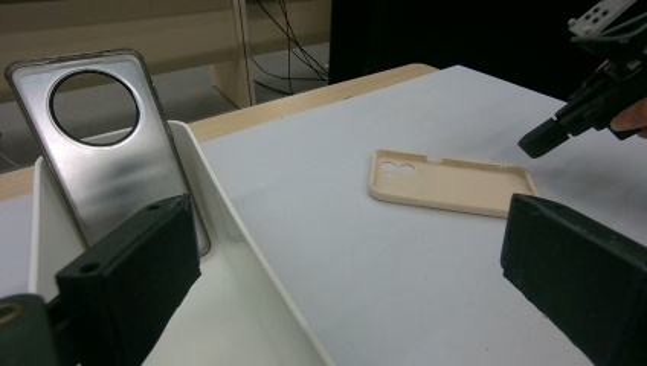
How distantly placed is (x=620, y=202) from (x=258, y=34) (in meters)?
1.624

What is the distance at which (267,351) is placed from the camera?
21.2cm

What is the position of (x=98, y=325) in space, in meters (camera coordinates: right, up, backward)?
(-0.040, -0.026, -0.059)

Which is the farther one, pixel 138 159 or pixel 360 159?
pixel 360 159

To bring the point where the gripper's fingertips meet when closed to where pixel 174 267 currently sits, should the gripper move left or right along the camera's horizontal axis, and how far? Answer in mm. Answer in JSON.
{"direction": "left", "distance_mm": 46}

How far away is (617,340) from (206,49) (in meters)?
1.743

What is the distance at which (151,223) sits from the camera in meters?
0.076

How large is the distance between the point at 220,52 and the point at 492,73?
3.950 feet

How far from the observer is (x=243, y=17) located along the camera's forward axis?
1.545 metres

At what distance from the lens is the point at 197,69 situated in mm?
2397

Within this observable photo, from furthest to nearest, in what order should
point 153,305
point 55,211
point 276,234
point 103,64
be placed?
1. point 276,234
2. point 103,64
3. point 55,211
4. point 153,305

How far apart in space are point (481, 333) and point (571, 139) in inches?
13.48

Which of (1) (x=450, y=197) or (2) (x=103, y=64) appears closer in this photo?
(2) (x=103, y=64)

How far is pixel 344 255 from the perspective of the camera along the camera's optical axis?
0.280 m

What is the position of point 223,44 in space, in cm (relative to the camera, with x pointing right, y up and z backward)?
(-47.7, 66.8, -158.9)

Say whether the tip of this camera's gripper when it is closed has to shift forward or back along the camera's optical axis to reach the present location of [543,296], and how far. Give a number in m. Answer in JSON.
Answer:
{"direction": "back", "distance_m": 0.033}

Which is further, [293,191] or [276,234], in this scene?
[293,191]

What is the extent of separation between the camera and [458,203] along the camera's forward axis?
323 millimetres

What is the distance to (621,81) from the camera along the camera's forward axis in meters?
0.287

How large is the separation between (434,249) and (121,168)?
0.843ft

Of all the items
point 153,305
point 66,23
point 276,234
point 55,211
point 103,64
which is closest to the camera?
point 153,305

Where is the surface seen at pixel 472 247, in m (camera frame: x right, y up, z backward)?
(0.132, -0.057, -0.291)

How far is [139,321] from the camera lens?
0.224 ft

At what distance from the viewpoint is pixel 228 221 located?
0.196 metres

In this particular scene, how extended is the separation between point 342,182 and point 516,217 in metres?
0.273

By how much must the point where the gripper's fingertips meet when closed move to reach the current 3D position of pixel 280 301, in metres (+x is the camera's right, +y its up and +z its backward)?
(-0.028, -0.044, -0.032)

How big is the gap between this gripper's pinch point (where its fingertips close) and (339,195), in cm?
22.8
